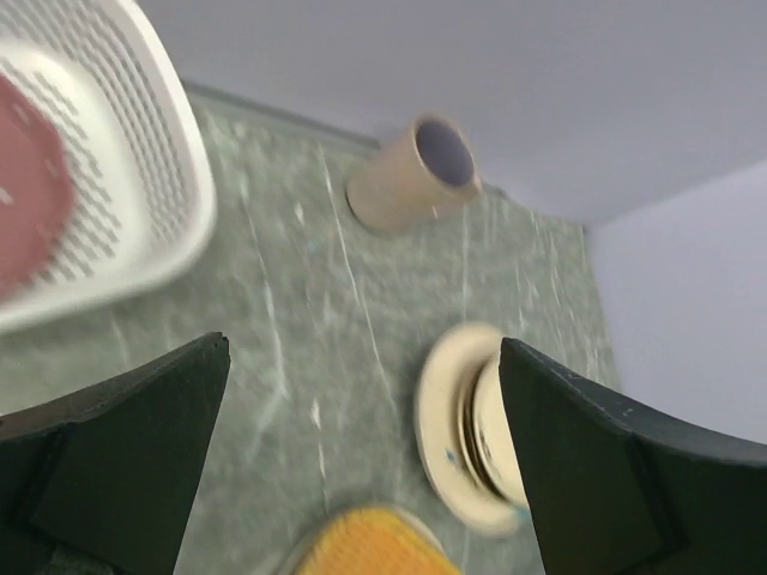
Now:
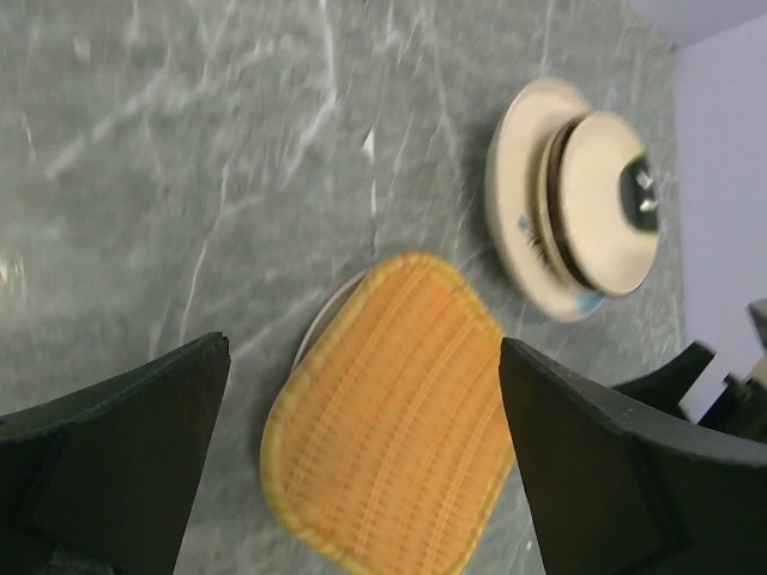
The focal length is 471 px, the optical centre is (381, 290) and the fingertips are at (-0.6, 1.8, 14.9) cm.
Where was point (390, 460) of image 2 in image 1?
out of view
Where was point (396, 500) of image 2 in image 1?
out of view
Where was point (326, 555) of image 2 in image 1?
out of view
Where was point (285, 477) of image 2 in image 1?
out of view
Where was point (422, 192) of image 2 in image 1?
[364, 438]
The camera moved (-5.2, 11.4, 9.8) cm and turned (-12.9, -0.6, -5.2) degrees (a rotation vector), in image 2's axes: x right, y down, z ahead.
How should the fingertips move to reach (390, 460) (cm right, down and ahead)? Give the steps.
In image 1: out of view, so can't triangulate
Depth ≈ 30.8 cm
Right of the camera = (x - centre x) · depth / focal length = (390 - 381) · 30.8 / 471 = 0.6 cm
Down from the camera = (y - centre y) · depth / focal length = (460 - 290) · 30.8 / 471 = 11.1 cm
From the fingertips = (right, down, depth) - fingertips = (0.6, 11.1, 30.8) - (-0.6, 1.8, 14.9) = (1.2, 9.3, 15.9) cm
Between the fingers? no
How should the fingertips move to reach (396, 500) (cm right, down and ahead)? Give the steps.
In image 1: out of view, so can't triangulate
Depth ≈ 30.8 cm
Right of the camera = (x - centre x) · depth / focal length = (396 - 381) · 30.8 / 471 = 1.0 cm
Down from the camera = (y - centre y) · depth / focal length = (500 - 290) · 30.8 / 471 = 13.7 cm
From the fingertips = (right, down, depth) - fingertips = (1.0, 13.7, 30.8) - (-0.6, 1.8, 14.9) = (1.6, 11.9, 15.9) cm
Between the fingers? no
